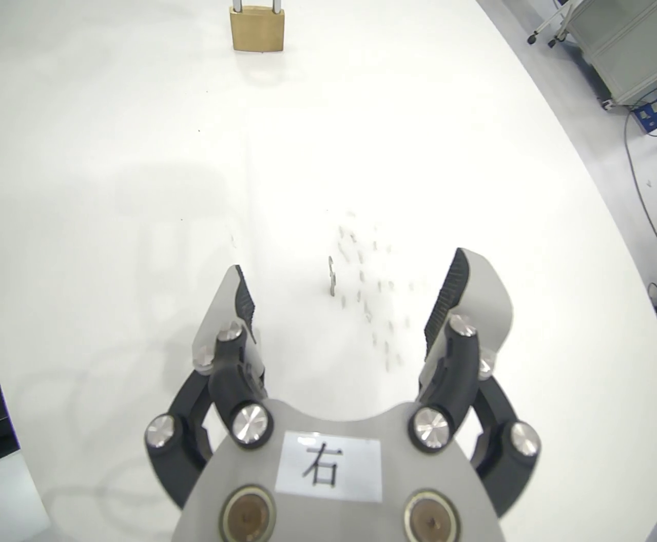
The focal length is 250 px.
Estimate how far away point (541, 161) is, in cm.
26.6
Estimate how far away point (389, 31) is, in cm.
26.1
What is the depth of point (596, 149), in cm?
162.0
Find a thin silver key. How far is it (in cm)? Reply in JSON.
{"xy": [331, 275], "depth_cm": 17.9}
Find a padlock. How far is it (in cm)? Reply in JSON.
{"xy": [256, 29], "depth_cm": 19.8}
